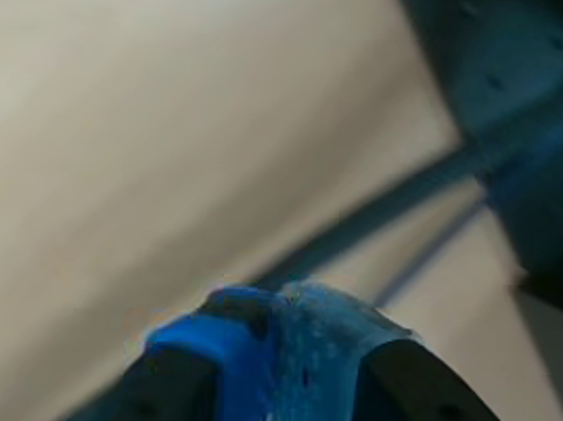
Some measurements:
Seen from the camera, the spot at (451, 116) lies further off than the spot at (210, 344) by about 23.7 cm.
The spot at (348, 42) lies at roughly 33.1 cm from the camera.
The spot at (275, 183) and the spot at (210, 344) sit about 22.4 cm from each other.
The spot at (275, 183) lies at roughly 33.0 cm from the camera.
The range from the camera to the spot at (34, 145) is 30.5 cm.
